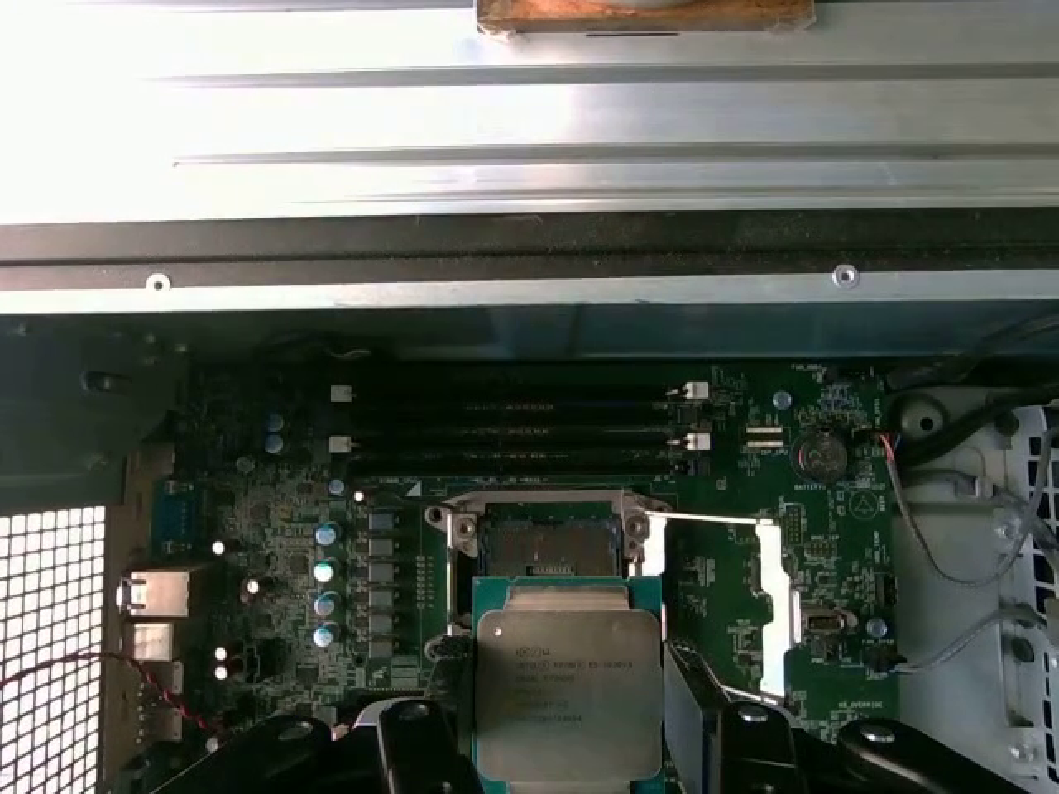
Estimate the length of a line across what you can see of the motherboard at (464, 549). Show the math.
True size ≈ 30.5 cm
Edges: (149, 549), (891, 549)
Size in pixels = 891 - 149 = 742 px
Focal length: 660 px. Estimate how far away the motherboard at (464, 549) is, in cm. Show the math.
Depth = focal length × true size / size in pixels = 660 × 30.5 / 742 = 27.1 cm
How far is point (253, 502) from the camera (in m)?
0.277
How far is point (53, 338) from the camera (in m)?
0.174
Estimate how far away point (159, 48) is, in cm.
30.8
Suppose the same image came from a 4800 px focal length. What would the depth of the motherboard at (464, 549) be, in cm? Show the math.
Depth = focal length × true size / size in pixels = 4800 × 30.5 / 742 = 197.3 cm
